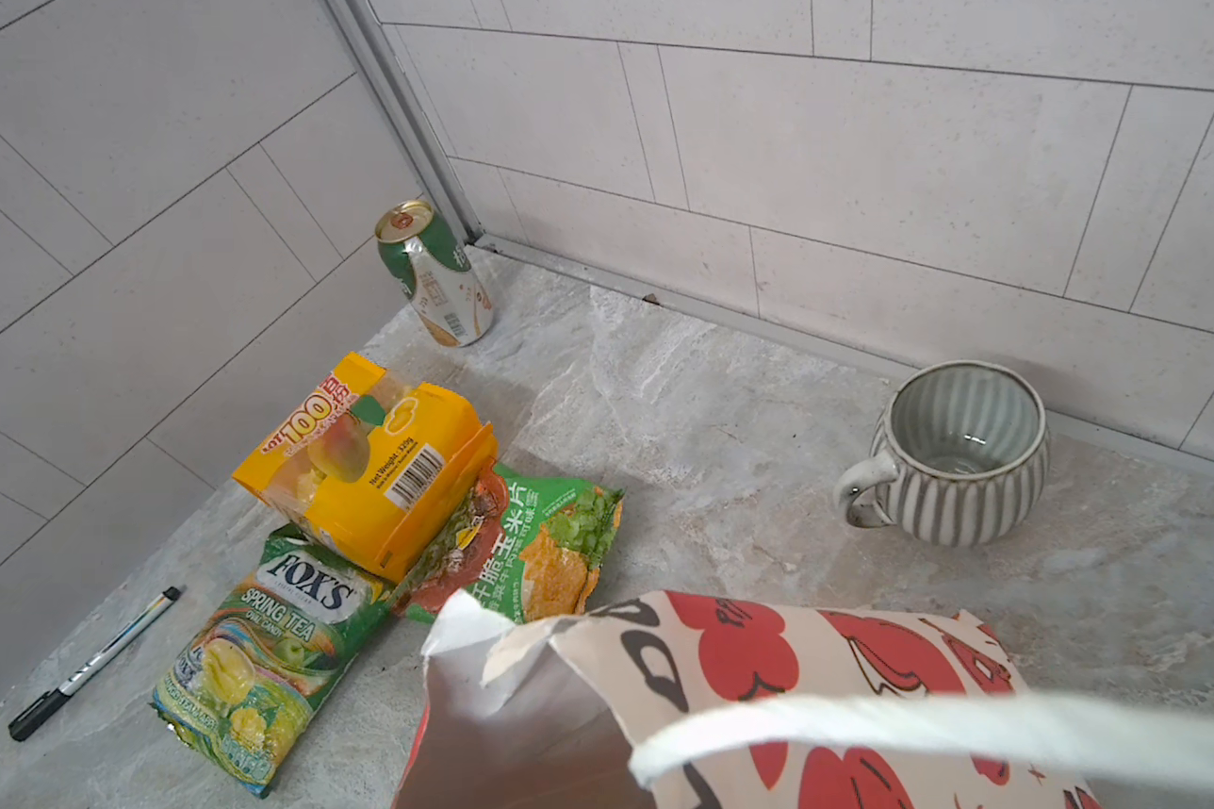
### If you covered the left half of this photo with your hand, would most of the ribbed grey mug still be visible?
yes

### Turned upside down by a half turn, would the image show the ribbed grey mug in its right half?
no

